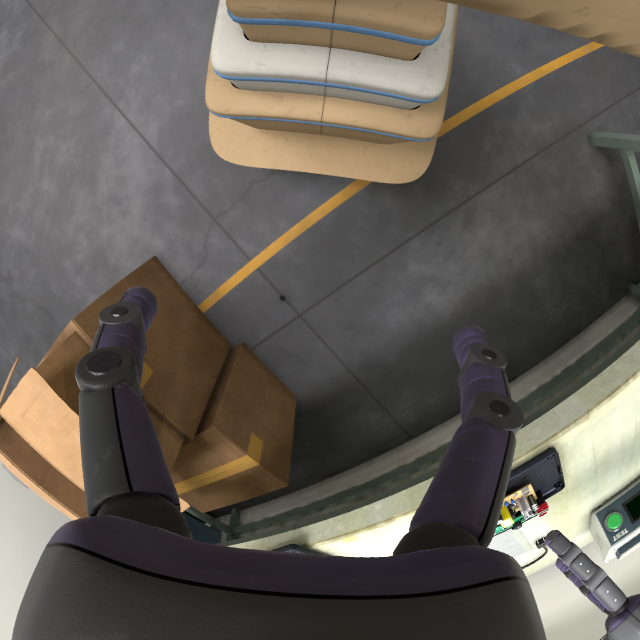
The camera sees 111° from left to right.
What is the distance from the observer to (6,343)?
3.714ft

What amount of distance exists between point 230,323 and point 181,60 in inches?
33.46

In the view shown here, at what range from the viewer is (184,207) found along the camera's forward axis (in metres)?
0.881

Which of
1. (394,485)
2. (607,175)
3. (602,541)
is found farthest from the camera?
(394,485)

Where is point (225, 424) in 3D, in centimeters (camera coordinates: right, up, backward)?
(-24.3, -26.8, -79.3)

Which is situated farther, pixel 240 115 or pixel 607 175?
pixel 607 175

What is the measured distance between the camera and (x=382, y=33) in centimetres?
19.6

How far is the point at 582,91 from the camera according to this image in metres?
0.648

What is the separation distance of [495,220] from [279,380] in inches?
35.89

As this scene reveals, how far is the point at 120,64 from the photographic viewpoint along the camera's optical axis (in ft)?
2.127

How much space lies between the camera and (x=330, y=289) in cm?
100.7

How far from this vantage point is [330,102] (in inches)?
14.15

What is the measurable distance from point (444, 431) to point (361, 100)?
1.255 metres

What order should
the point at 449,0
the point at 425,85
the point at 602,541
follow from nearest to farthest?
1. the point at 449,0
2. the point at 425,85
3. the point at 602,541

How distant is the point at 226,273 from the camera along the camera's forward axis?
98.3cm

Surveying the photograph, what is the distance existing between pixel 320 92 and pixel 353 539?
569mm

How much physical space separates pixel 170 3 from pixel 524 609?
119.8 cm

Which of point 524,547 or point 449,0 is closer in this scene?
point 449,0

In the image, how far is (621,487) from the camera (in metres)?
0.371

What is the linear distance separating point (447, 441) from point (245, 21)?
4.560 ft

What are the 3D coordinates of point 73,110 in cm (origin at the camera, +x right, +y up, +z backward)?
(-80.0, 68.0, -69.9)

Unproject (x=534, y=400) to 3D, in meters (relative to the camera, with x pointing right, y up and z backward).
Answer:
(0.792, -0.297, -1.011)
